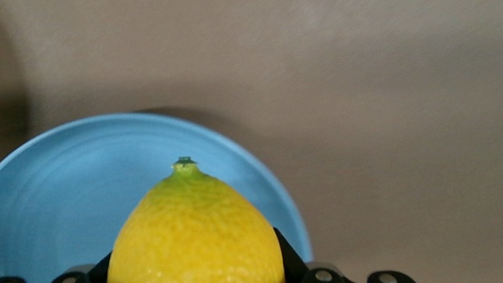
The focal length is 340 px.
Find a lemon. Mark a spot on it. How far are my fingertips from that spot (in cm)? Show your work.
Where the fingertips would meet: pixel (207, 237), depth ≈ 16.4 cm
Lemon: pixel (196, 248), depth ≈ 9.5 cm
Forward = object depth - fingertip depth = 9.5 - 16.4 = -6.9 cm
Right of the fingertips ≈ 0.1 cm
Down from the fingertips ≈ -2.2 cm
Total distance = sqrt(forward^2 + right^2 + down^2) = sqrt((-6.9)^2 + 0.1^2 + (-2.2)^2) = 7.2 cm
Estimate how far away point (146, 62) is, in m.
0.19
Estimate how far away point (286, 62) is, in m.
0.20
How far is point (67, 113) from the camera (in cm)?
19.4
